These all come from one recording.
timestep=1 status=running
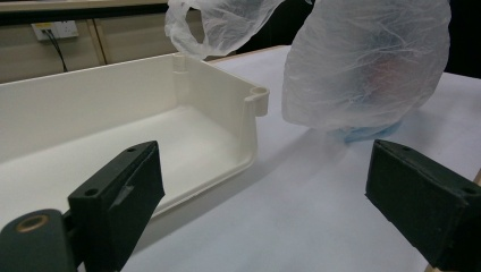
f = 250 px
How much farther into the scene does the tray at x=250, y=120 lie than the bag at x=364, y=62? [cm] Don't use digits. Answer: Seven centimetres
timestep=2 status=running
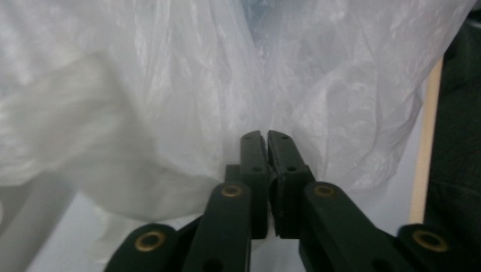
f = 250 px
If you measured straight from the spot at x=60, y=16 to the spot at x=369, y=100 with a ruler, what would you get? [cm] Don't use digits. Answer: Nineteen centimetres
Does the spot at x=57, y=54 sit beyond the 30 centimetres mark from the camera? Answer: No
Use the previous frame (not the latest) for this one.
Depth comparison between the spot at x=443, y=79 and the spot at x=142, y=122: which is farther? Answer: The spot at x=443, y=79
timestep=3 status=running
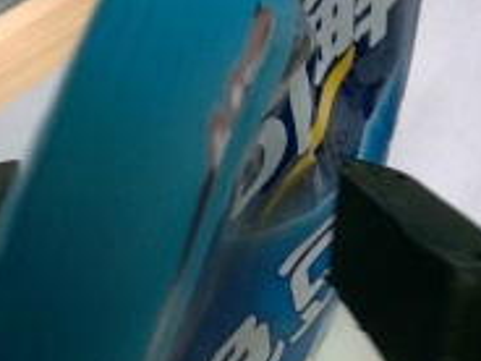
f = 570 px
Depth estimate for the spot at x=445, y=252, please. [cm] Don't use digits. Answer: Eight centimetres
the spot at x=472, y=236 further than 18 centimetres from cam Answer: No
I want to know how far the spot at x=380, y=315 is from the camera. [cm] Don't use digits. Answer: Nine centimetres
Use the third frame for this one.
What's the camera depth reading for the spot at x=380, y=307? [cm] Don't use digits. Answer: Nine centimetres
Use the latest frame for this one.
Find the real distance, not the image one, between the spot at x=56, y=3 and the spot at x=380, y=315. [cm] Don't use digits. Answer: Thirty-six centimetres
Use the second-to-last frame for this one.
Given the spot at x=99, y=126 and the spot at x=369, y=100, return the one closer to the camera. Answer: The spot at x=369, y=100
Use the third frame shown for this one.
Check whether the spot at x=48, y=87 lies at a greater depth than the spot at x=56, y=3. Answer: No
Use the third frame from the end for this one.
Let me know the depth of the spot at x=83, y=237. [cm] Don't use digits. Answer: Six centimetres
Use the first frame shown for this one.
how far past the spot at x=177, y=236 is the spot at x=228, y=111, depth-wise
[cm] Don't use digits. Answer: Eleven centimetres
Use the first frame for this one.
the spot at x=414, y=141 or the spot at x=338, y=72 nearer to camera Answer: The spot at x=338, y=72
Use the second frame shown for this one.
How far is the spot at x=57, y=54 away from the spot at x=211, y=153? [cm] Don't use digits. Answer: Twelve centimetres
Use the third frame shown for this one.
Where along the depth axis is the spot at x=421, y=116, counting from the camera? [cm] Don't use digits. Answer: Thirty-seven centimetres
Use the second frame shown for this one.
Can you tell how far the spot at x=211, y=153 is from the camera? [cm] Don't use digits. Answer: Fourteen centimetres
